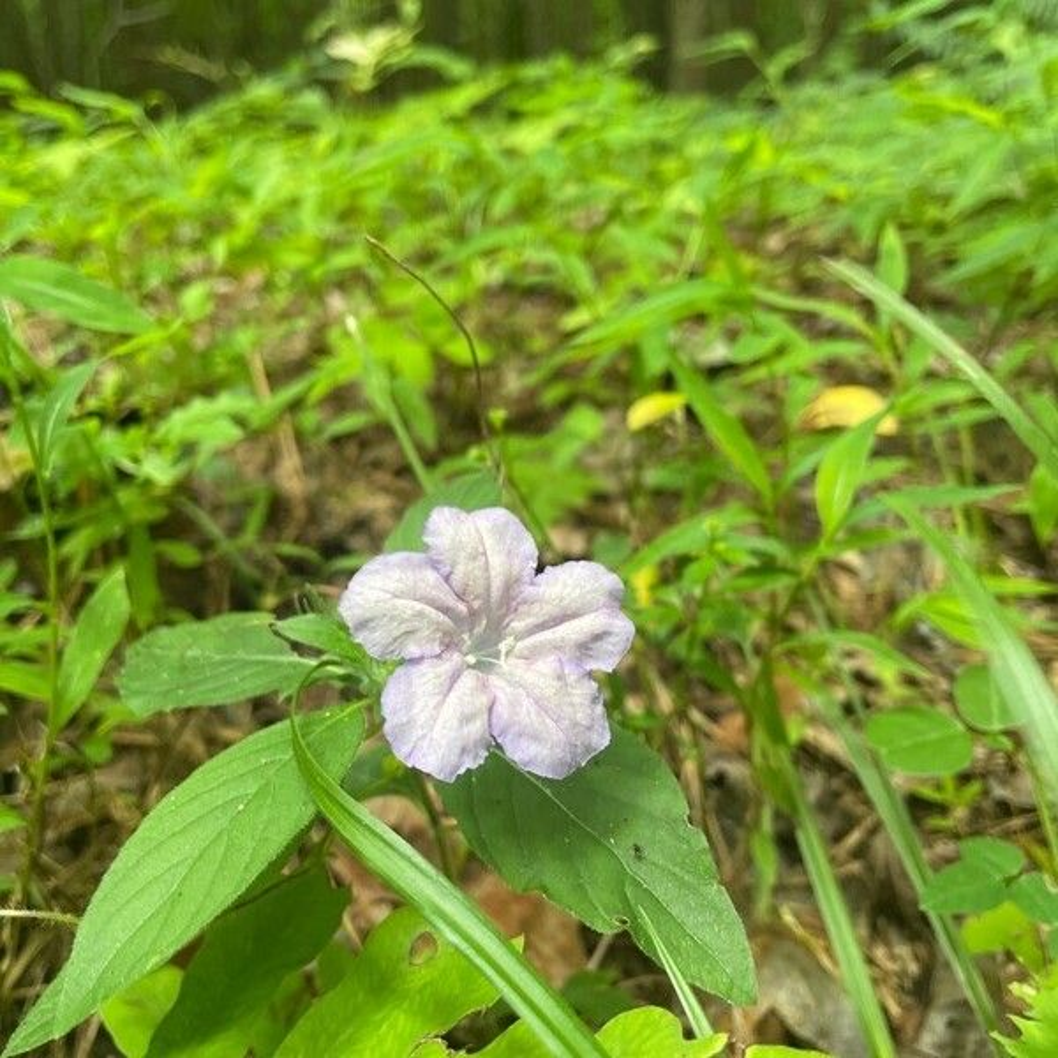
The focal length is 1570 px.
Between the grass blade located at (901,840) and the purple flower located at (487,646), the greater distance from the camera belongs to the grass blade.
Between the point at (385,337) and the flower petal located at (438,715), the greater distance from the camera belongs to the point at (385,337).
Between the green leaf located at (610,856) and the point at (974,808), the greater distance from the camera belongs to the point at (974,808).
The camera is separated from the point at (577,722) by 24 cm.
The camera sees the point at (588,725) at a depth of 24 cm.
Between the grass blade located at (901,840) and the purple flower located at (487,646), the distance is 10 cm.
